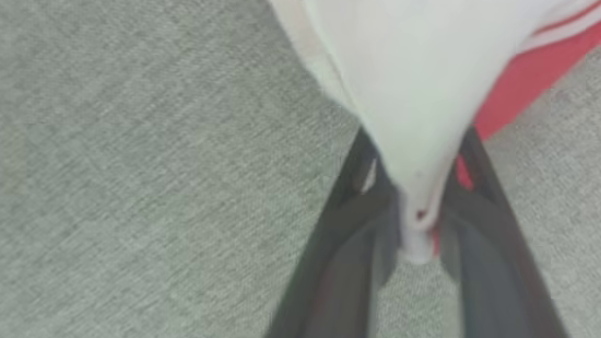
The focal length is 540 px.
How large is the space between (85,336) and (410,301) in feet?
0.31

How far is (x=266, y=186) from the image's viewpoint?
0.500 ft

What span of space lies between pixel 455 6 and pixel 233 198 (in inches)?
3.12

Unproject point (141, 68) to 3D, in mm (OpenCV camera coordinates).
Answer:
(-39, -25, 144)

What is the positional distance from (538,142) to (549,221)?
0.03 meters

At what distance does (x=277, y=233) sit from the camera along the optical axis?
158 mm

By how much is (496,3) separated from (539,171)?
0.06 m

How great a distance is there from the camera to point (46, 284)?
174 millimetres

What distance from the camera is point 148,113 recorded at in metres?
0.15

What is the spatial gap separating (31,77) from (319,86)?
0.07 metres

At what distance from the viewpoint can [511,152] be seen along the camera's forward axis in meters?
0.14

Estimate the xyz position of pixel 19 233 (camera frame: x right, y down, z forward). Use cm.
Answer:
(-7.3, 1.6, 16.9)

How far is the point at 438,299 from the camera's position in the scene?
0.16m

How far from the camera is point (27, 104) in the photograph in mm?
153

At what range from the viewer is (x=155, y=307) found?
0.17 m

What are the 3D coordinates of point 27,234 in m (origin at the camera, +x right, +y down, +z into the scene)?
(-0.071, 0.016, 0.168)

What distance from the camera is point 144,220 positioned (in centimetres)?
16.2
